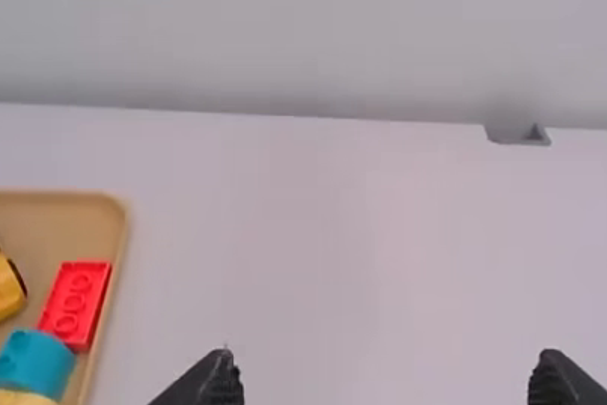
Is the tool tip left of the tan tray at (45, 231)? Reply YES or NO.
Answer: NO
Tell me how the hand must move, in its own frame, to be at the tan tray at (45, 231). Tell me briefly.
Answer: Shift 24.6 cm left, 15.7 cm down and 29.6 cm forward.
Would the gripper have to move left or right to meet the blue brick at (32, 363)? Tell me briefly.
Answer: It's left for the blue brick at (32, 363).
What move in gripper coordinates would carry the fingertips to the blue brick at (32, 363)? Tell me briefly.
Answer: Go 19.6 cm left, 17.1 cm down and 17.7 cm forward.
